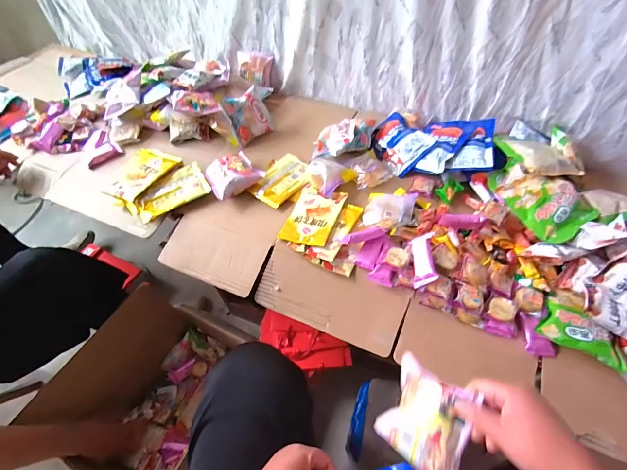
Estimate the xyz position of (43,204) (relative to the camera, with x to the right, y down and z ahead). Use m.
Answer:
(-1.154, -0.128, 1.344)

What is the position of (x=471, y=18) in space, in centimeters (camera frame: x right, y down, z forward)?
(33.4, -45.5, 65.8)

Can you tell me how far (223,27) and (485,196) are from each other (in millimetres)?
840

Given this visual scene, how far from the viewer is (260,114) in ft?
2.657

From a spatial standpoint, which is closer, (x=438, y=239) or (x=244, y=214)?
(x=438, y=239)

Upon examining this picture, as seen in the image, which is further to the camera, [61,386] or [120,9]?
[120,9]

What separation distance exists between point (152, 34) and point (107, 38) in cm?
22.5

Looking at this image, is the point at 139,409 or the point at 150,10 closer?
the point at 139,409

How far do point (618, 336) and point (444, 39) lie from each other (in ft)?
2.170

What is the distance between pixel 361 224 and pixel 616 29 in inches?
23.07

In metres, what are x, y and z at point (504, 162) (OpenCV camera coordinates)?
(0.432, -0.164, 0.701)

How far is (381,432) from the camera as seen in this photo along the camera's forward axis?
1.359ft

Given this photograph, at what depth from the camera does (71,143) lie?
0.831m

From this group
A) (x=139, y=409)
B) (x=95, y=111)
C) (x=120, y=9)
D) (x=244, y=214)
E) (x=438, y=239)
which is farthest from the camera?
(x=120, y=9)

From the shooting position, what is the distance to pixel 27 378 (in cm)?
87.3

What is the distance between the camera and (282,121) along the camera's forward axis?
2.921ft

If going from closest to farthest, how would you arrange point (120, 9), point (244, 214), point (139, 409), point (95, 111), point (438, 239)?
point (438, 239) → point (244, 214) → point (139, 409) → point (95, 111) → point (120, 9)

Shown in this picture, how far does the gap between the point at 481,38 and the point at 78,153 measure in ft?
3.307

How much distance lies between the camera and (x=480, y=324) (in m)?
0.537

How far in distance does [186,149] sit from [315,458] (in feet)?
2.428

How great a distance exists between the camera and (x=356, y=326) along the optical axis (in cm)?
56.5

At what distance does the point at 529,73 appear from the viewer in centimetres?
68.2

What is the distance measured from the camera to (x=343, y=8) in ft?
2.422
